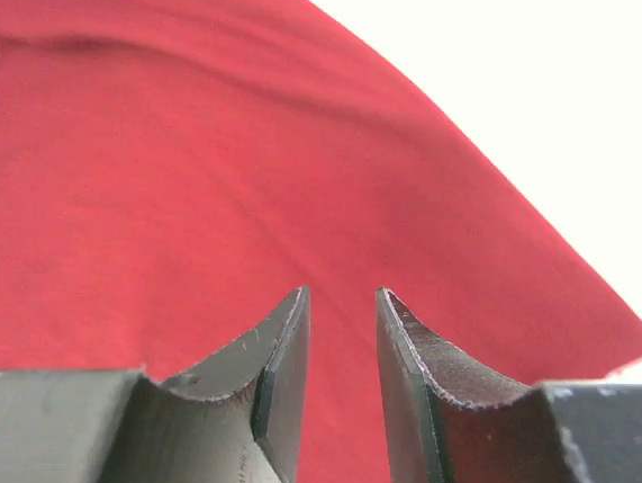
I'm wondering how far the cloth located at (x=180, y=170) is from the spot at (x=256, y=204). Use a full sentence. The distance from the spot at (x=256, y=204) to the cloth located at (x=180, y=170) is 1.8 inches.
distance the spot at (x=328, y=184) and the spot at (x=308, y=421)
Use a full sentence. Measured in 3D, the distance from the spot at (x=328, y=184) to the spot at (x=308, y=421) is 5.5 inches.
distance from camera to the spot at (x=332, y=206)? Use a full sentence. The distance between the camera and the spot at (x=332, y=206) comes out to 9.1 inches.
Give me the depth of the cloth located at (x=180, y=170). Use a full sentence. In this image, the depth of the cloth located at (x=180, y=170) is roughly 9.6 inches.
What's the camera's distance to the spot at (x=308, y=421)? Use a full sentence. The distance from the camera to the spot at (x=308, y=421) is 10.3 inches.
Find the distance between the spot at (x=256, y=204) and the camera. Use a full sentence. In camera coordinates, the spot at (x=256, y=204) has a depth of 9.4 inches.
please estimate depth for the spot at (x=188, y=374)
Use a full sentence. From the lens, the spot at (x=188, y=374) is about 3.1 inches away.
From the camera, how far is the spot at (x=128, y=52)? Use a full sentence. In camera coordinates, the spot at (x=128, y=52) has a depth of 9.2 inches.
